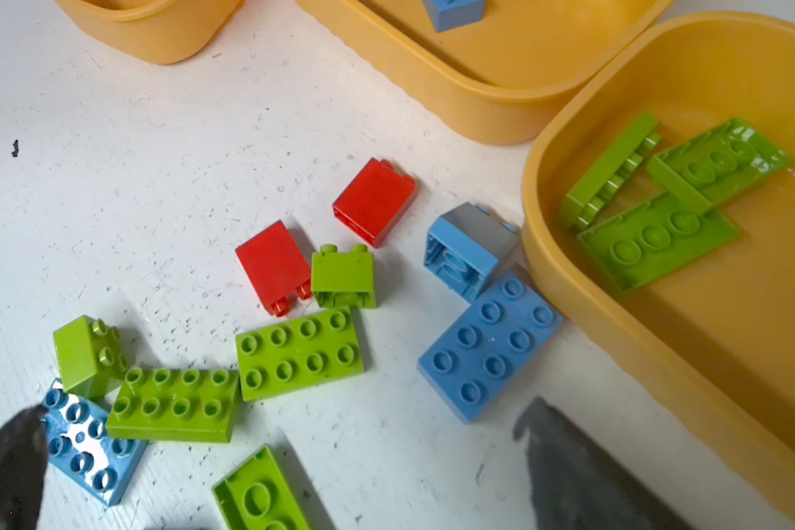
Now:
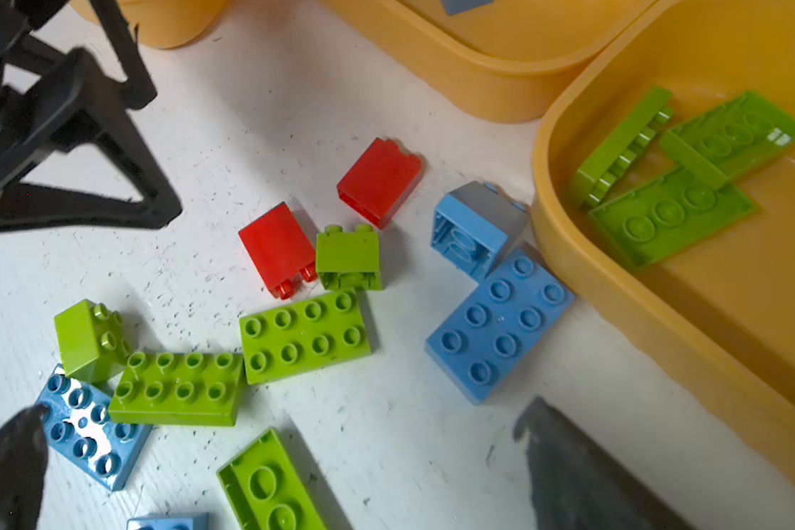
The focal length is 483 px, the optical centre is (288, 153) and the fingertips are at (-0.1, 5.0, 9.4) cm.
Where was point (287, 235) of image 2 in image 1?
[283, 253]
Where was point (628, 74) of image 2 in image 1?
[618, 100]
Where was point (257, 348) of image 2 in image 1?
[253, 365]
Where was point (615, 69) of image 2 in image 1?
[605, 95]
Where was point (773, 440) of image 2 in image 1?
[753, 464]
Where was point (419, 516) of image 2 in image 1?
out of view
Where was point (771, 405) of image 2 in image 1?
[751, 434]
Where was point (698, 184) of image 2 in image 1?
[683, 209]
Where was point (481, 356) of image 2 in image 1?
[472, 376]
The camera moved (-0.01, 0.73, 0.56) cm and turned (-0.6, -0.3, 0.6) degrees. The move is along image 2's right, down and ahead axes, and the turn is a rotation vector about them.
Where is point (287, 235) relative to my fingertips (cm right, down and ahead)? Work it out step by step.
In image 1: (283, 253)
Lens distortion: small, but non-square pixels can throw off triangulation
Estimated depth ≈ 26.6 cm
Right of the camera ≈ -0.1 cm
Down from the camera ≈ 4.2 cm
From the fingertips = (right, down, depth) - fingertips = (-0.1, 4.2, 26.6) - (-0.1, 5.0, 9.4) = (0.0, -0.8, 17.2) cm
Is that point where the fingertips would close? no
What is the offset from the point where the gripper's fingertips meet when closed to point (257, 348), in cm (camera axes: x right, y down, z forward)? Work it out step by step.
In image 1: (253, 365)
Lens distortion: small, but non-square pixels can throw off triangulation
Estimated depth ≈ 24.6 cm
Right of the camera ≈ -1.6 cm
Down from the camera ≈ 9.3 cm
From the fingertips = (right, down, depth) - fingertips = (-1.6, 9.3, 24.6) - (-0.1, 5.0, 9.4) = (-1.5, 4.3, 15.2) cm
Is that point where the fingertips would close? no
